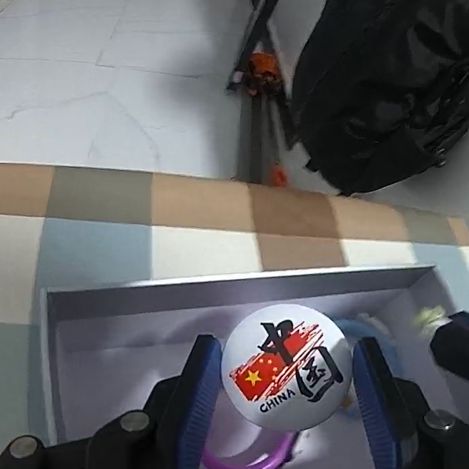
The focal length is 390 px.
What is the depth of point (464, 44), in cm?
32.3
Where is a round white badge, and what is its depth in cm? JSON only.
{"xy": [286, 360], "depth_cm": 11.8}
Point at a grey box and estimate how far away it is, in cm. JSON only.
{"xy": [110, 343], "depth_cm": 15.6}
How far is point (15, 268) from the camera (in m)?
0.162
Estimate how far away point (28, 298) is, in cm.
15.8
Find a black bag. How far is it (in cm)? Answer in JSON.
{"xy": [401, 55], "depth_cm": 36.2}
